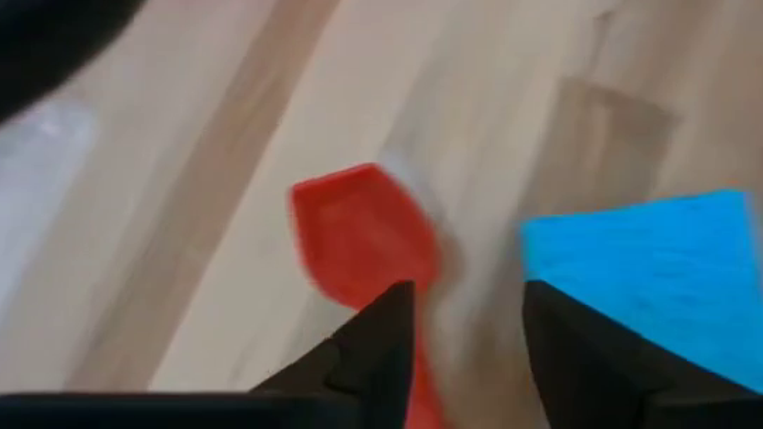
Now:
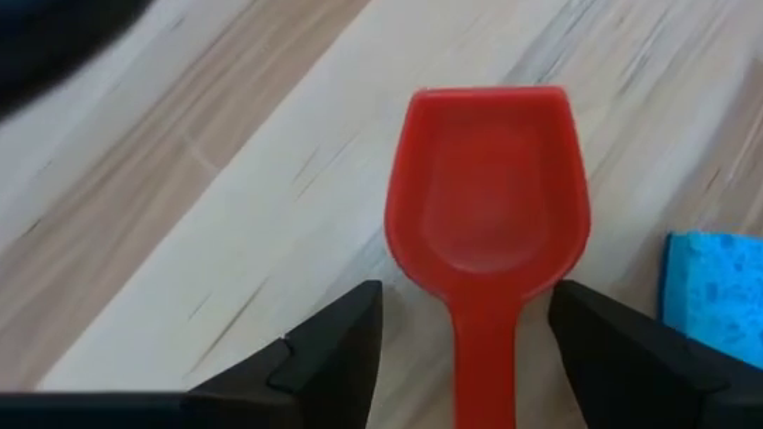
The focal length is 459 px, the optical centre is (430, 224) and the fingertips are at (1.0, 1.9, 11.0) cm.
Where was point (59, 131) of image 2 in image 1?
[101, 265]
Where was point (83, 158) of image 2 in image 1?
[120, 279]
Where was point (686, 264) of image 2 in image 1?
[525, 245]
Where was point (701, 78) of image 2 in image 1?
[528, 101]
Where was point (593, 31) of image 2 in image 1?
[443, 90]
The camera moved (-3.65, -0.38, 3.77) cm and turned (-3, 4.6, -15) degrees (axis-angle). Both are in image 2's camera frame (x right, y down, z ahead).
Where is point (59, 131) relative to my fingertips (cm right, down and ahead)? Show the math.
Match in image 1: (101, 265)
Lens distortion: small, but the parallax is too slight for a reliable depth
Depth ≈ 11.9 cm
Right of the camera ≈ -9.8 cm
Down from the camera ≈ -2.4 cm
Offset = (right, down, depth) - fingertips = (-9.8, -2.4, 11.9) - (1.0, 1.9, 11.0) = (-10.8, -4.3, 0.9) cm
Would the fingertips close on that exact spot? no
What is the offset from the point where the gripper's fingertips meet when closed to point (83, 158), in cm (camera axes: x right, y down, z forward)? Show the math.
Match in image 1: (120, 279)
Lens distortion: small, but the parallax is too slight for a reliable depth
Depth ≈ 11.7 cm
Right of the camera ≈ -9.0 cm
Down from the camera ≈ -1.7 cm
Offset = (right, down, depth) - fingertips = (-9.0, -1.7, 11.7) - (1.0, 1.9, 11.0) = (-10.0, -3.6, 0.7) cm
Would the fingertips close on that exact spot? no
